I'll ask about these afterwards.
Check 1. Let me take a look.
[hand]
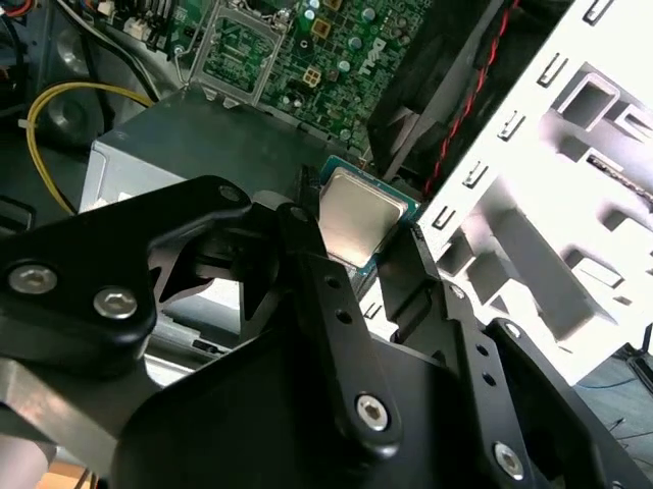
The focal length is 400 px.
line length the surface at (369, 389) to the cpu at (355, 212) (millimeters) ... 90
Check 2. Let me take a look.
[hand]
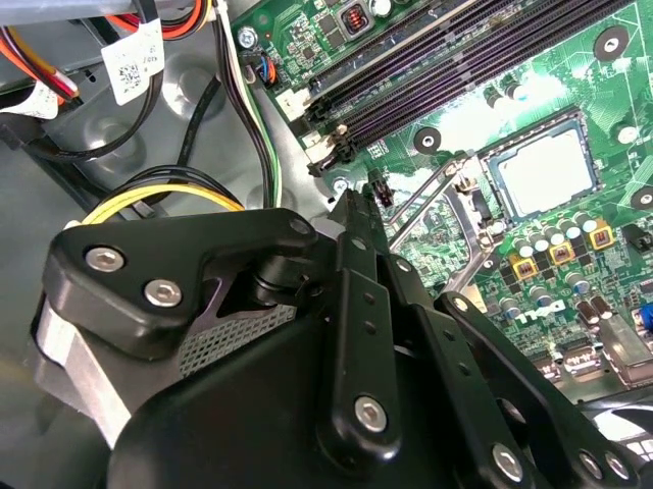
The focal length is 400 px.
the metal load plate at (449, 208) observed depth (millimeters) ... 194
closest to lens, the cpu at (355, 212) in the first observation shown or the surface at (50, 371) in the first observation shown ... surface at (50, 371) in the first observation shown
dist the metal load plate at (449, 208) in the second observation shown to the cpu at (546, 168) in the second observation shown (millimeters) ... 45
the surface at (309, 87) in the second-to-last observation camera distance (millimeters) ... 293
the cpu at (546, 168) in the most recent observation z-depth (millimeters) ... 176
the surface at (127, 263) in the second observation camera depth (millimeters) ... 74
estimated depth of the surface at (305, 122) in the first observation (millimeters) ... 308
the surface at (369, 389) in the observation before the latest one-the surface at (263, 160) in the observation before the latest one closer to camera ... surface at (369, 389) in the observation before the latest one
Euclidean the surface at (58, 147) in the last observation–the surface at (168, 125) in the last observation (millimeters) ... 58
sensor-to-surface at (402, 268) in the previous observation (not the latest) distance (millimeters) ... 142
